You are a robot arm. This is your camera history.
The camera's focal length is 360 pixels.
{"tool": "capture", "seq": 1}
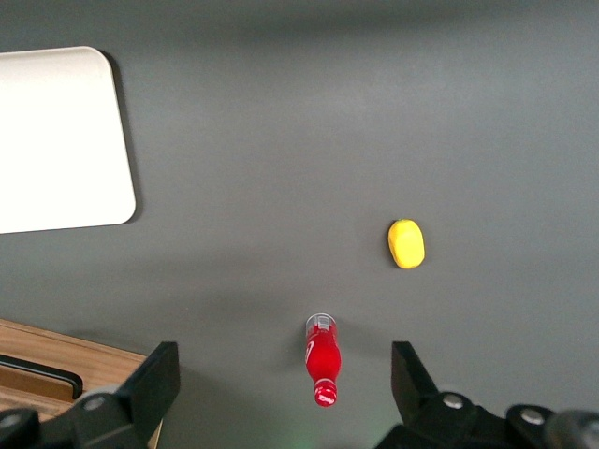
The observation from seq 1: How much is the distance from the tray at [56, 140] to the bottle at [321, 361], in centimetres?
52.5 centimetres.
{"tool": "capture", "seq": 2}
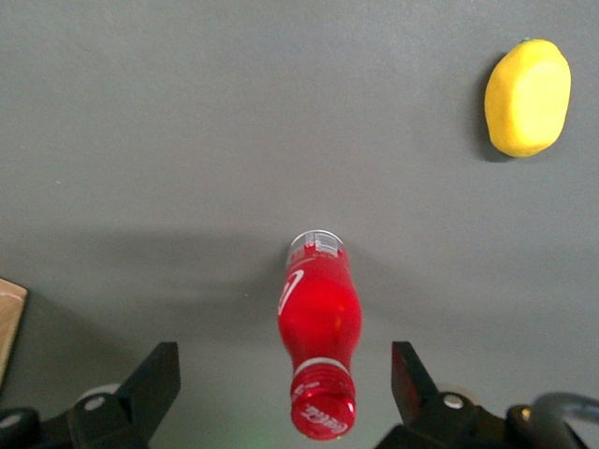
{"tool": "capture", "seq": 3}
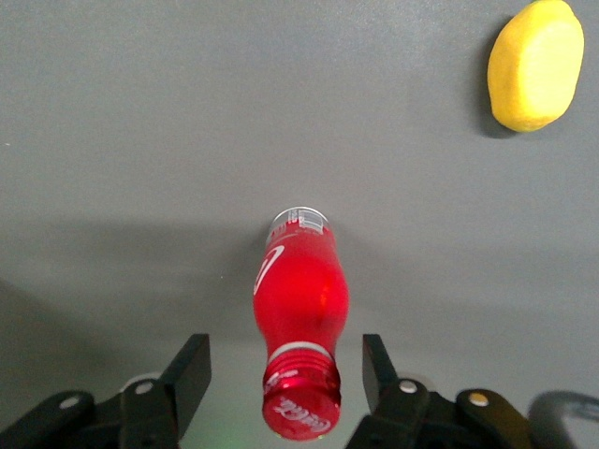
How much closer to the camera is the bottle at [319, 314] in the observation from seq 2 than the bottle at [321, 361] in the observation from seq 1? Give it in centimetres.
31.3 centimetres.
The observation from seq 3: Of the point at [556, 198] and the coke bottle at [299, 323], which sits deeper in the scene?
The point at [556, 198].
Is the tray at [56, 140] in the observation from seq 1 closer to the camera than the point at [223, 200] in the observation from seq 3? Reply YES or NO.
NO.
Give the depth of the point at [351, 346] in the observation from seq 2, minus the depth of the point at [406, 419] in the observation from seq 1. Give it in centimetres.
6.8 centimetres.
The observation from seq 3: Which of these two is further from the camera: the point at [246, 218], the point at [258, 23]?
The point at [246, 218].
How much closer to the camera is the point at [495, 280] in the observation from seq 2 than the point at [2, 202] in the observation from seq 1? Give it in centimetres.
24.3 centimetres.
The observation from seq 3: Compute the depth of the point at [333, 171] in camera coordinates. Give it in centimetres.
28.4 centimetres.
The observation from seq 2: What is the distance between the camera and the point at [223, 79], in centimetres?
28.5 centimetres.
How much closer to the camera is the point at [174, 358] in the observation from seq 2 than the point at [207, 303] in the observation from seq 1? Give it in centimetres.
48.2 centimetres.
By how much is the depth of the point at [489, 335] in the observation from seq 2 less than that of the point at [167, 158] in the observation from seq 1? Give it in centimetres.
22.0 centimetres.
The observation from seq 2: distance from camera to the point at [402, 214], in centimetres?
31.7 centimetres.
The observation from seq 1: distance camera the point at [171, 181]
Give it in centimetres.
57.6 centimetres.
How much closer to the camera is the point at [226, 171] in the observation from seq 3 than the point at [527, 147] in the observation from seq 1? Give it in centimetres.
29.5 centimetres.
